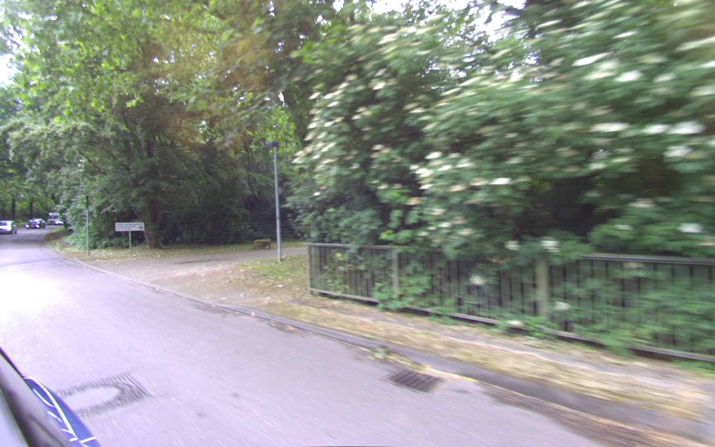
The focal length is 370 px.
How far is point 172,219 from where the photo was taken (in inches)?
857

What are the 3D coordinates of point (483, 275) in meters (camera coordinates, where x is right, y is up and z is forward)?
(1.78, -0.70, 5.01)

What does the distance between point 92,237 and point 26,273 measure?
37.8 feet

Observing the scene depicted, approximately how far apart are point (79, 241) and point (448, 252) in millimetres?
24350

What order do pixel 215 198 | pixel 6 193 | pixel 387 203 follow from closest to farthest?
pixel 387 203
pixel 215 198
pixel 6 193

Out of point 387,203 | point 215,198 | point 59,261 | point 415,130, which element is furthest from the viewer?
point 215,198

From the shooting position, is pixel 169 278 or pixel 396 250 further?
pixel 169 278

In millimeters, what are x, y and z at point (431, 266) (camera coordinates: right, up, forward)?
(1101, -601, 5141)

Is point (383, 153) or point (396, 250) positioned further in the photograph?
point (396, 250)

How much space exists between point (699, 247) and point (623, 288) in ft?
2.24

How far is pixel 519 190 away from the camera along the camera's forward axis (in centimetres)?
396

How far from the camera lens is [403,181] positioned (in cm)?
504

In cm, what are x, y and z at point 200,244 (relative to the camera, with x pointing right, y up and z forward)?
(-885, -128, 2175)

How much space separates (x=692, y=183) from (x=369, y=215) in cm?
352

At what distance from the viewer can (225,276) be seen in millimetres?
10073

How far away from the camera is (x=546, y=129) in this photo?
4.17 m

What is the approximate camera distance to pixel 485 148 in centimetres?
443

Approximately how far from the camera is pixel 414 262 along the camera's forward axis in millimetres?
5398

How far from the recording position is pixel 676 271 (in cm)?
343

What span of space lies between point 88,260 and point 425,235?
55.1 ft

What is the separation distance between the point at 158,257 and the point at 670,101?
17.3 m

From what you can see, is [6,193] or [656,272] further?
[6,193]

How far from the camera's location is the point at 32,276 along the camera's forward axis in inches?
442
